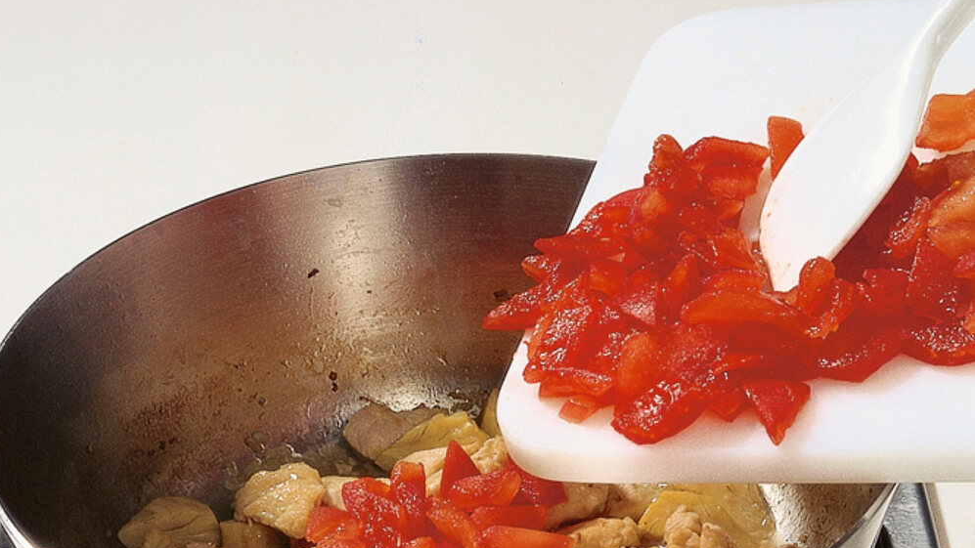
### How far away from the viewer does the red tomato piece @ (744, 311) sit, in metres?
0.490

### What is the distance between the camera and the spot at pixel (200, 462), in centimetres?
64.6

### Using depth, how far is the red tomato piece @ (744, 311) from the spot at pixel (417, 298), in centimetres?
18.4

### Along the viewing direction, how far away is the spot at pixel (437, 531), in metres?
0.577

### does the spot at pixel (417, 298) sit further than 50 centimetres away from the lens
Yep.

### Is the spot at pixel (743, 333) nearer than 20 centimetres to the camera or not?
Nope.

